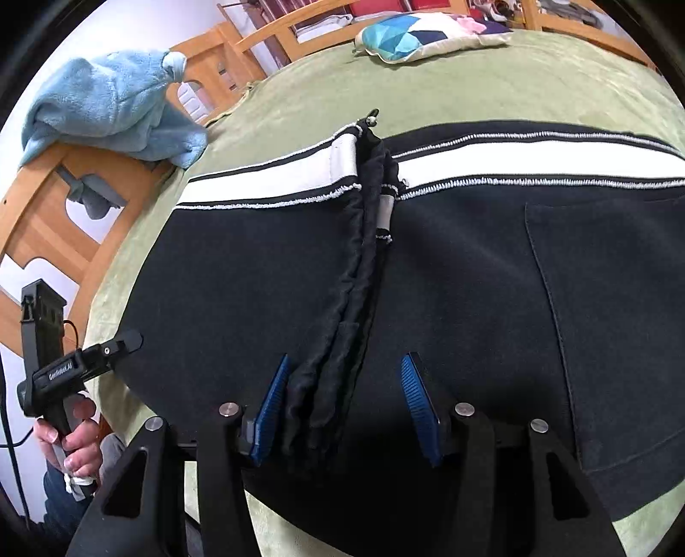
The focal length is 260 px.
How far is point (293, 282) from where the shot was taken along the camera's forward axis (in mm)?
163

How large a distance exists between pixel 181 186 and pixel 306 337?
1.718 feet

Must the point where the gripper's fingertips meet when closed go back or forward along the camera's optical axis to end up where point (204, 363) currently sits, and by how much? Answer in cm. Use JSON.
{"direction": "forward", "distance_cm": 2.7}

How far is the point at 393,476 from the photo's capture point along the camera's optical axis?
0.311 ft

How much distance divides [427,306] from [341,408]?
0.065 m

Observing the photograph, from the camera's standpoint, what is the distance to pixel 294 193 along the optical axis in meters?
0.184

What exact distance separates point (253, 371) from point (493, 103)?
1.174 feet

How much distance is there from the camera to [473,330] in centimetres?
11.5

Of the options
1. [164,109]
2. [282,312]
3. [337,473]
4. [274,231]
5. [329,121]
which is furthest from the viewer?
[164,109]

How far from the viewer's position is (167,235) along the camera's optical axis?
0.247 metres

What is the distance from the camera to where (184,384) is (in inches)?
6.13

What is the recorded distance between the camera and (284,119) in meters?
0.399

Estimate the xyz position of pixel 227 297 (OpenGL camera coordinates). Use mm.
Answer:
(-85, -4, -175)

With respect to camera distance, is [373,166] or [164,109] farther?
[164,109]

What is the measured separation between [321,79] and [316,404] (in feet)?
2.270

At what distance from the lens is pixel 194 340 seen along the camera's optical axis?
0.168 metres

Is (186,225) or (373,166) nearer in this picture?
(373,166)

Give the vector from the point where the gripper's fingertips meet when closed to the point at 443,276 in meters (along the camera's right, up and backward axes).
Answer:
(0.049, 0.045, -0.003)

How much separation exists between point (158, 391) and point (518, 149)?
327 mm

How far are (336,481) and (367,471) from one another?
0.049 ft

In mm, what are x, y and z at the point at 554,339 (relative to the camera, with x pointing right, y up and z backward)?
(98, -23, -96)

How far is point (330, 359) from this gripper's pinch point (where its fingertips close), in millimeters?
14

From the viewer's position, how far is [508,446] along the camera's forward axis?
6.1 cm

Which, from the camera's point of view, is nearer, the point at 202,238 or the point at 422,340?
the point at 422,340

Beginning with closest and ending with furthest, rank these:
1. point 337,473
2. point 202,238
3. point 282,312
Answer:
point 337,473 < point 282,312 < point 202,238

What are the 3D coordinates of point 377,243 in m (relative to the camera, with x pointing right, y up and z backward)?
(0.018, 0.028, -0.153)

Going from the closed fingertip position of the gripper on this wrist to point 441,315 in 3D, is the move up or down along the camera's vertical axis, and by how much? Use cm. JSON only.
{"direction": "up", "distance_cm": 2.5}
